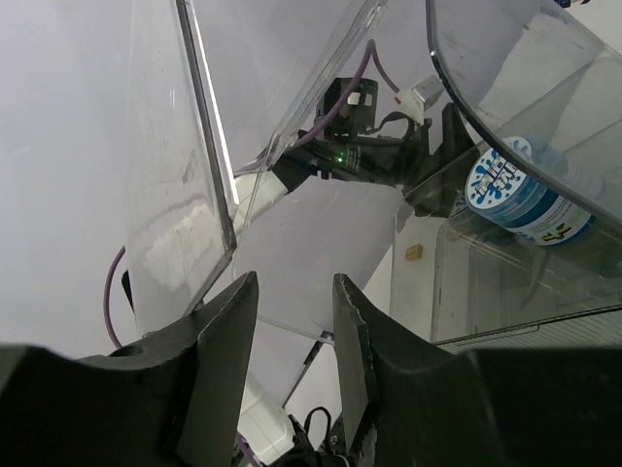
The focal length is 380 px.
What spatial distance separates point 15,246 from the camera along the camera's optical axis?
26.77 inches

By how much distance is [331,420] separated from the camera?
2.286 ft

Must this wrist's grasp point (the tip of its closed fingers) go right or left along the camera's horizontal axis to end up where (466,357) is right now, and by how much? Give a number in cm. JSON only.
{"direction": "right", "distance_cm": 2.0}

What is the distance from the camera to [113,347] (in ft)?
2.578

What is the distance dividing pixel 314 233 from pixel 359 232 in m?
0.091

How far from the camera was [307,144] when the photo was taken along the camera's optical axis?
1.430 feet

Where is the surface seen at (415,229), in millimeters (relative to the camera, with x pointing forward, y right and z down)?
(699, 191, -19)

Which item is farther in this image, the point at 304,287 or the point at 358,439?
the point at 304,287

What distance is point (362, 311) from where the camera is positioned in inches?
3.97

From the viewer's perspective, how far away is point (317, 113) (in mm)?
447

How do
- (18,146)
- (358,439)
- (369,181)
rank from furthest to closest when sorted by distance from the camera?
(18,146) → (369,181) → (358,439)

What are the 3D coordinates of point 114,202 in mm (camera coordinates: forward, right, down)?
(677, -353, -65)

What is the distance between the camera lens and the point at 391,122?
47.9 centimetres

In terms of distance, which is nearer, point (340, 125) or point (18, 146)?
point (340, 125)

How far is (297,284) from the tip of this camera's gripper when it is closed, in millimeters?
650

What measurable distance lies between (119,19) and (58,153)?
238mm

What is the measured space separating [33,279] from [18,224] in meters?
0.111

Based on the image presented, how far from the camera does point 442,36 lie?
134mm

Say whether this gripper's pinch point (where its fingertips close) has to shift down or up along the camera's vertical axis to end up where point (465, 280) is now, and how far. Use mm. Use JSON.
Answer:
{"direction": "down", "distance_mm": 31}

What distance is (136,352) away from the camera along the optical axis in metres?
0.072

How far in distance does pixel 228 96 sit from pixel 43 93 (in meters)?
0.290

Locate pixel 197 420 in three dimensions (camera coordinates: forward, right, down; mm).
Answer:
(74, -22, 35)

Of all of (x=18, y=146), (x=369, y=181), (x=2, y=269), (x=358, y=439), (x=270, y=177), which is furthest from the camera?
(x=2, y=269)

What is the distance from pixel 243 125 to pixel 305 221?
211mm

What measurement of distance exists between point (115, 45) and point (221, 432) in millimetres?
666

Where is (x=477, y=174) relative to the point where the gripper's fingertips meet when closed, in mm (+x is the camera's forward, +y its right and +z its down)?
(160, 142, -69)

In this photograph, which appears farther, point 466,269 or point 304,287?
point 304,287
